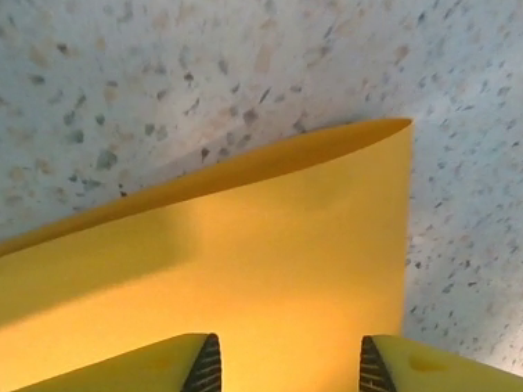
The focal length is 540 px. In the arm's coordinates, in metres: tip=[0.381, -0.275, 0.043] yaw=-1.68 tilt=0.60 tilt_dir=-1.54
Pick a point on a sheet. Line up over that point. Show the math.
Sheet: at (255, 261)
Going straight down, the gripper lands at: (213, 278)
Error right in the picture ~ 0.010 m
Error up in the picture ~ 0.000 m
Picture right, in the arm's axes = (cos(yaw), sin(yaw)) = (cos(-1.68), sin(-1.68)) = (-0.109, -0.994)
Picture up, in the arm's axes = (-sin(yaw), cos(yaw)) = (0.994, -0.109)
Move = error right * picture right + error up * picture up = 0.010 * (-0.109, -0.994) + 0.000 * (0.994, -0.109) = (-0.001, -0.010) m
New position = tip + move = (0.381, -0.275) + (-0.001, -0.010) = (0.380, -0.285) m
Length of the move = sqrt((-0.001)**2 + (-0.010)**2) = 0.010 m
Lined up to begin with (within 0.02 m)? 0.010 < 0.02, so yes
